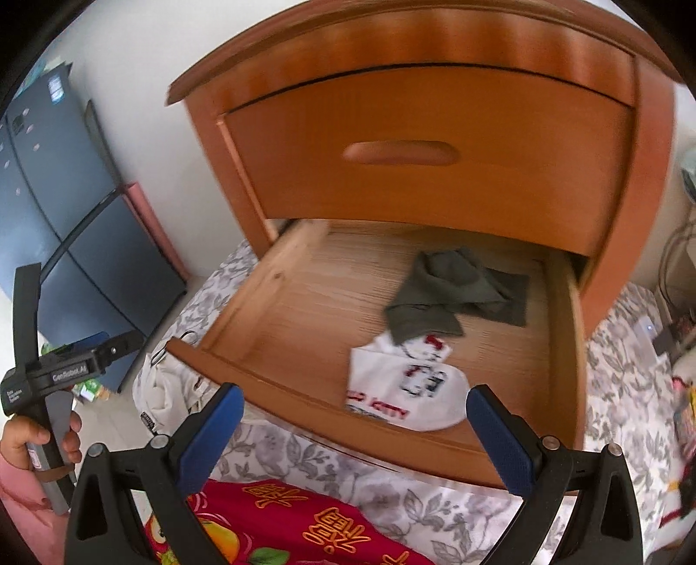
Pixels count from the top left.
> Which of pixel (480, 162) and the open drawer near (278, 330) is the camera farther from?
the open drawer near (278, 330)
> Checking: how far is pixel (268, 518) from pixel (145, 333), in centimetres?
about 148.8 centimeters
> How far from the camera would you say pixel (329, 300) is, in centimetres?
about 33.6 centimeters
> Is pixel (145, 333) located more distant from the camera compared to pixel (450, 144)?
yes
